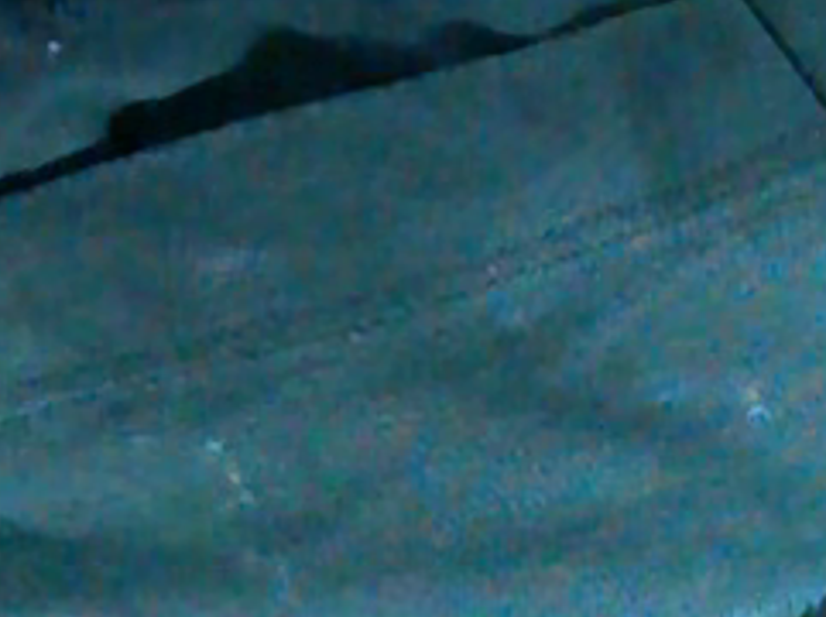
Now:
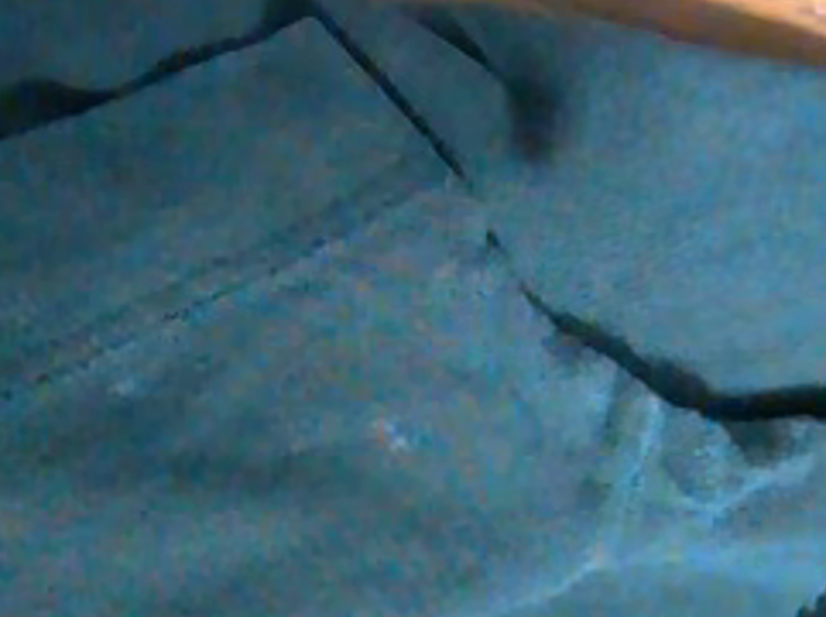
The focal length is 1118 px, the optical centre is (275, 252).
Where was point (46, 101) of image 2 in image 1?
[471, 40]
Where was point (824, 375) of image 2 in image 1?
out of view
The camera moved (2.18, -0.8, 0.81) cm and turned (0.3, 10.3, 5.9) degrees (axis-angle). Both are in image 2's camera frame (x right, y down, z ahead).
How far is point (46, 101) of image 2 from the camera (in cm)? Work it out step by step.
Match in image 1: (471, 40)
Lens distortion: small
Corrected for the turn = (471, 40) rotated by (-0.3, -10.3, -5.9) degrees = (246, 40)
Shift in x = 246 - 46 = 200 px
Pixels from centre = 246 - 275 = -29 px
Depth = (focal length × move right - pixels from centre × move ahead) / shift = (1118 × 2.18 - (-29) × 0.81) / 200 = (2437.24 - (-23.49)) / 200 = 2460.73 / 200 = 12.3 cm
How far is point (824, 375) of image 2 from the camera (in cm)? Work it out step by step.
Match in image 1: out of view, so can't triangulate
Depth by eye ≈ 19.8 cm
